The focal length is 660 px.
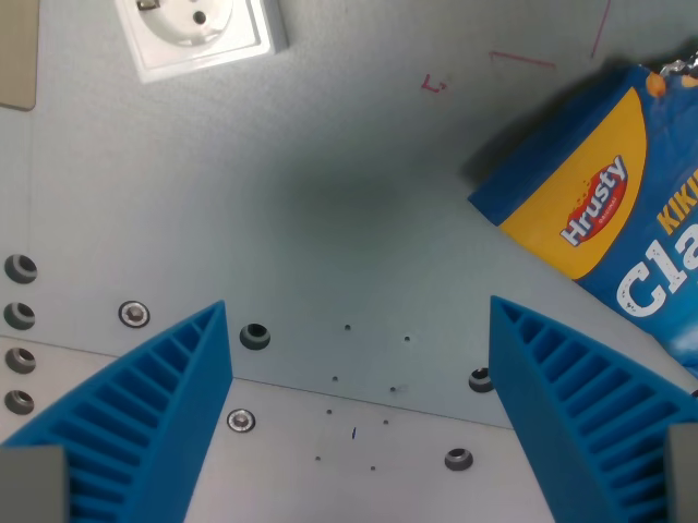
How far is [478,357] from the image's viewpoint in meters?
0.43

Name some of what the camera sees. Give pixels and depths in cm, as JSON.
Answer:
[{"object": "white wall socket", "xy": [201, 32], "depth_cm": 30.6}, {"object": "grey plate", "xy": [327, 218], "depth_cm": 39.3}]

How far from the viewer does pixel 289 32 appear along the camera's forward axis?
0.35 metres

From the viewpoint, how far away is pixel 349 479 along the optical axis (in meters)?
0.48

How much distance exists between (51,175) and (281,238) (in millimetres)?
136

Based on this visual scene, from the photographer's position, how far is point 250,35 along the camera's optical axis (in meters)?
0.30

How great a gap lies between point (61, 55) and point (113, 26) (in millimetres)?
33

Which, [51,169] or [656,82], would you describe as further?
[51,169]

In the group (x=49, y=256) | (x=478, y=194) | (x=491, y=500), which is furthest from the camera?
(x=491, y=500)

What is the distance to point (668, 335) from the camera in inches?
14.69

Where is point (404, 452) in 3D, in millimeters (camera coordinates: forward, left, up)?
(473, -37, -132)

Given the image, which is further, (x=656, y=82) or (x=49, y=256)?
(x=49, y=256)

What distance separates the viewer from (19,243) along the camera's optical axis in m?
0.40

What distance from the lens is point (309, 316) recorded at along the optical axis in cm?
42.3

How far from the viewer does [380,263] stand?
0.41 meters

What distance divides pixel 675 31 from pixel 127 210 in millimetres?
315

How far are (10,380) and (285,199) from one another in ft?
0.75

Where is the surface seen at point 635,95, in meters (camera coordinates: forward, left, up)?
(0.318, -0.135, 0.083)
